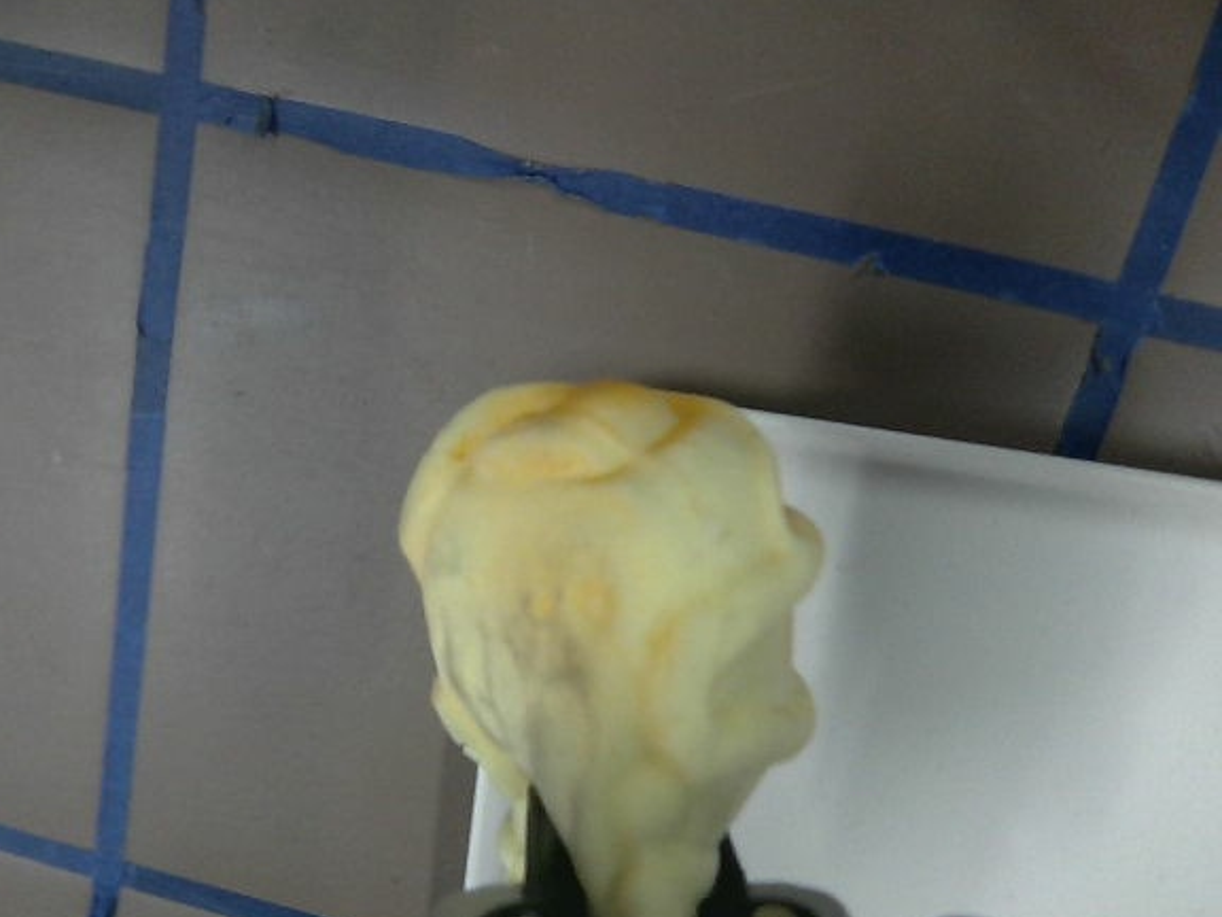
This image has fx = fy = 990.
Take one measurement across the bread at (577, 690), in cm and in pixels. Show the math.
True size ≈ 6.2 cm
Opposite edges: (433, 690), (809, 690)
Size in the image = 809 - 433 = 376 px
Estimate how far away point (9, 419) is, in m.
0.28
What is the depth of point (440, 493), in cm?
16.2
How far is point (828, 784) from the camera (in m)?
0.27
